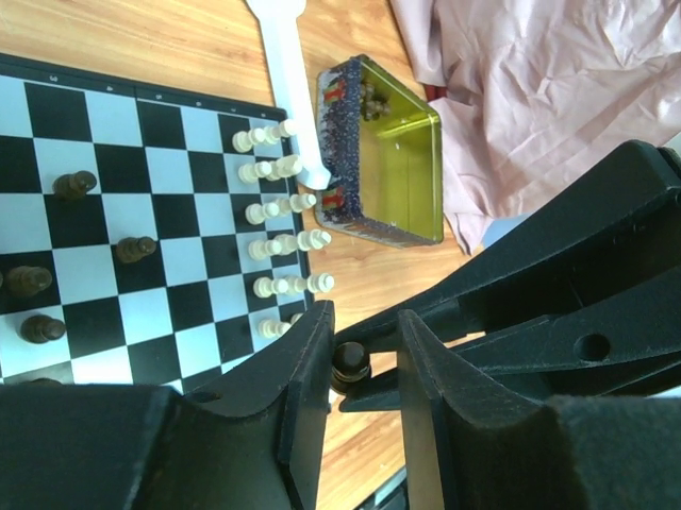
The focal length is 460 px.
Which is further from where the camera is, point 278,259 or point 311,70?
point 311,70

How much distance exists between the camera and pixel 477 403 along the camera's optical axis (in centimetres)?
7.2

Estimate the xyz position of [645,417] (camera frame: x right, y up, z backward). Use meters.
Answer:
(0.022, -0.012, -0.031)

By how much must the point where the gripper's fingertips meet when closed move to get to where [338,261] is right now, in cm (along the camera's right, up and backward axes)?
(-0.9, 1.3, -33.0)

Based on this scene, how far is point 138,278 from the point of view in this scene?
30.0cm

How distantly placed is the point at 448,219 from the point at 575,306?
20.82 inches

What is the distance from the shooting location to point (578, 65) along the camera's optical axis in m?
0.557

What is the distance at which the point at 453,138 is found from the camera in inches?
26.17

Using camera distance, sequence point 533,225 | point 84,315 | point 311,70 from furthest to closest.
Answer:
point 311,70 → point 84,315 → point 533,225

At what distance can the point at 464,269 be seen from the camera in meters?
0.154

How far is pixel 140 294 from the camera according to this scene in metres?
0.300

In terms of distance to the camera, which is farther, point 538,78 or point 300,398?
point 538,78

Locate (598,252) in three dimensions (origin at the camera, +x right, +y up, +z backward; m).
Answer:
(0.088, 0.001, -0.151)

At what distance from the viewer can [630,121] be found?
0.566m

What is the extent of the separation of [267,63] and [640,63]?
1.439ft

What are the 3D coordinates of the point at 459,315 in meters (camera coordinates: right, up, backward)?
(0.042, -0.021, -0.162)

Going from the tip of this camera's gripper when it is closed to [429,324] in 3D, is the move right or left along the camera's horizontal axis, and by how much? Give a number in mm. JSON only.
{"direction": "right", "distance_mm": 24}

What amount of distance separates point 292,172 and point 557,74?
1.340ft

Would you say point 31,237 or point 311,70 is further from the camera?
point 311,70

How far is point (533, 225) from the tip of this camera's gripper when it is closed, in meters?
0.064

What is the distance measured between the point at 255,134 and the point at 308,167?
79mm

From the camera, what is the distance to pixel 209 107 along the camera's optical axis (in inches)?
14.04

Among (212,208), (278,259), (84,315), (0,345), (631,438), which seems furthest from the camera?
(278,259)

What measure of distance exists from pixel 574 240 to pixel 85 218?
0.265m

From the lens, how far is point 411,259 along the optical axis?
0.591 m

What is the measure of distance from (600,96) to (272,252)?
0.487m

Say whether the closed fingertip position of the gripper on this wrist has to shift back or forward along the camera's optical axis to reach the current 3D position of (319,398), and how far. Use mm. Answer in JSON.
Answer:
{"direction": "back", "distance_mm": 43}
